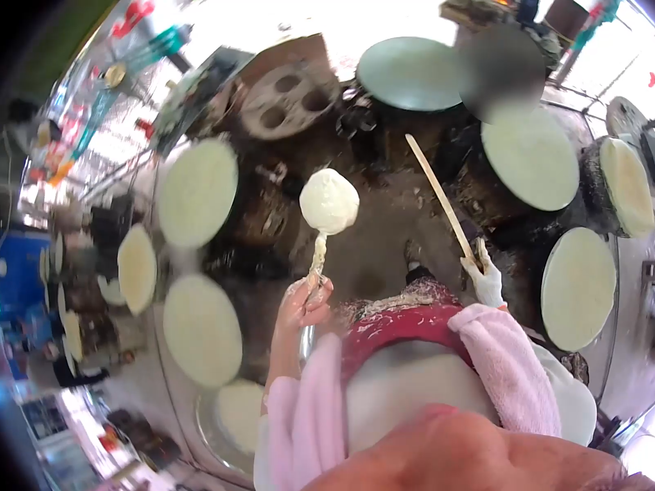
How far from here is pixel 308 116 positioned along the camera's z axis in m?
0.736

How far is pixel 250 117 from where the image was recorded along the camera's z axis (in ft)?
2.632

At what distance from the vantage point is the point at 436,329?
283 millimetres

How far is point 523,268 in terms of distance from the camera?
2.248 ft

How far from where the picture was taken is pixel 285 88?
2.587ft

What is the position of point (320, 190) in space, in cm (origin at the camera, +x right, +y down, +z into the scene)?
(-1.3, -9.7, 43.8)

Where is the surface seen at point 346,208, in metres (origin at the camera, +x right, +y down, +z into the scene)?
(0.032, -0.064, 0.436)

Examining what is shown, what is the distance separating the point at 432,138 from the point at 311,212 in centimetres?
67.1

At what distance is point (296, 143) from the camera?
826 mm

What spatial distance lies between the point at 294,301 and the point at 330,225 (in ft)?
0.491

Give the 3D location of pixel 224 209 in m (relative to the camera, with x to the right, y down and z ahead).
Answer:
(-0.319, -0.113, 0.730)

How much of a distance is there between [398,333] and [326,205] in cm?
25.2

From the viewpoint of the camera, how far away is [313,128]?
0.751 m

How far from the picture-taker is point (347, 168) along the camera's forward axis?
3.678ft

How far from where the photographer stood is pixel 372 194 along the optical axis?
1474 mm
